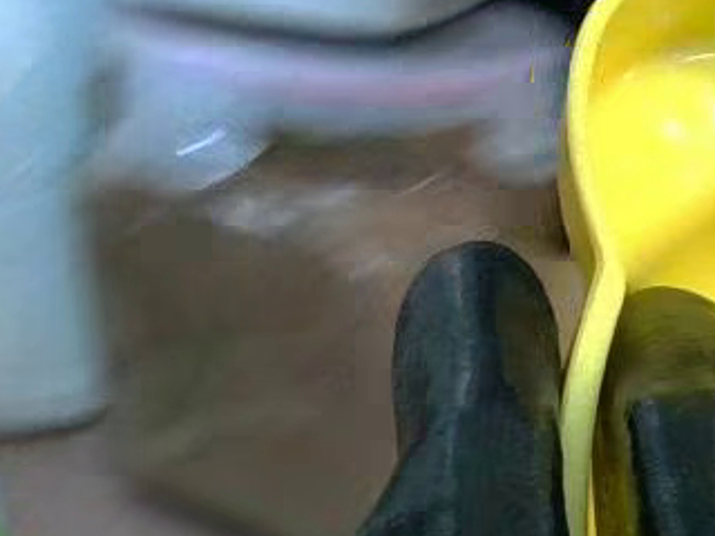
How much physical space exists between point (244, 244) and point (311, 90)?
39 millimetres

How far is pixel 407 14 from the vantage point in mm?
217

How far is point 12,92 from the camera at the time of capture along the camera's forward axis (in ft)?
0.842

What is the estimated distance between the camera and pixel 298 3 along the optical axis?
21.4cm

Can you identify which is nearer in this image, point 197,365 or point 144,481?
point 197,365

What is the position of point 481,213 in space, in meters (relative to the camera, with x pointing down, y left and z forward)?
(-0.013, -0.030, 0.215)

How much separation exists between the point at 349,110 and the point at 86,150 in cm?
7.1

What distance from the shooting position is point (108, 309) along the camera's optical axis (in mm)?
247

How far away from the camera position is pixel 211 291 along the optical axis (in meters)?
0.227

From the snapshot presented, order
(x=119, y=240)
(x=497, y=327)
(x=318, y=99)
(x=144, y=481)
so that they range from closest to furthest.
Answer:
(x=497, y=327), (x=318, y=99), (x=119, y=240), (x=144, y=481)

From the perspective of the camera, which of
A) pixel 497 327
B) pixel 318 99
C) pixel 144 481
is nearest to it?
pixel 497 327

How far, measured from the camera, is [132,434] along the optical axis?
0.873ft

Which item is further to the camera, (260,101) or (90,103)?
(90,103)

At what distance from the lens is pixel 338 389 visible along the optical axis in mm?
223

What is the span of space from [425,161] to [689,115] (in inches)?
3.96

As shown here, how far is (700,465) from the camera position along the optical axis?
0.202 feet

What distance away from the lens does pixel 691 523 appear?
5.8 cm

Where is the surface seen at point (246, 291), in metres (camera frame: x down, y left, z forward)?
(0.006, 0.026, 0.222)

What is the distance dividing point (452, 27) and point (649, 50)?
120 millimetres

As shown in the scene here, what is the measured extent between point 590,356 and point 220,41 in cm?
15.5

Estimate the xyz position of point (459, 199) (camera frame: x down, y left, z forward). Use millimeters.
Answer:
(-16, -24, 213)

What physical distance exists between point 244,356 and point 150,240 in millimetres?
36
